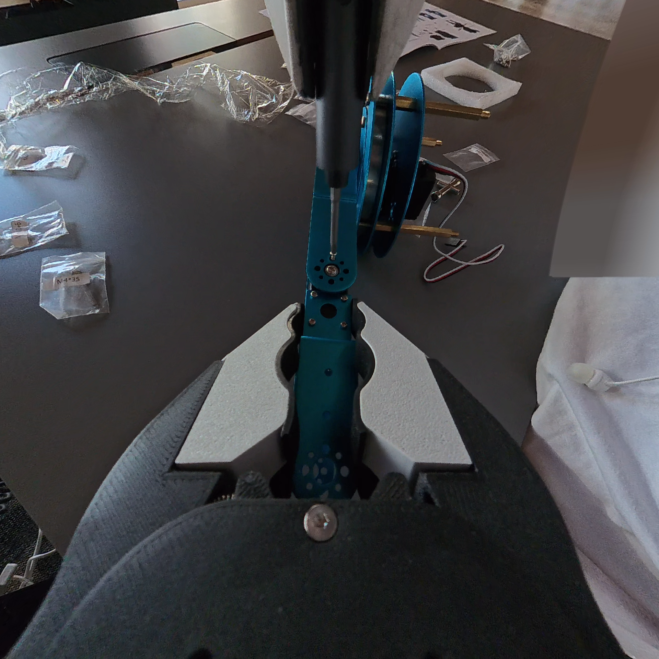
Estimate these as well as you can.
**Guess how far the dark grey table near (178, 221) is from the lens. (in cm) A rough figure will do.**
I'd say 25 cm.

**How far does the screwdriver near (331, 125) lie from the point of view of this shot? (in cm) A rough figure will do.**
Around 9 cm.

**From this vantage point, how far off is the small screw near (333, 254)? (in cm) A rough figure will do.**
Approximately 14 cm.

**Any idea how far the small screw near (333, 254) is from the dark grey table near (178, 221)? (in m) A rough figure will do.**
Around 0.19 m, point to point.

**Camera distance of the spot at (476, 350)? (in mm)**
Depth: 218 mm.

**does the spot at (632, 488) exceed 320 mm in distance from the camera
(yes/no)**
No

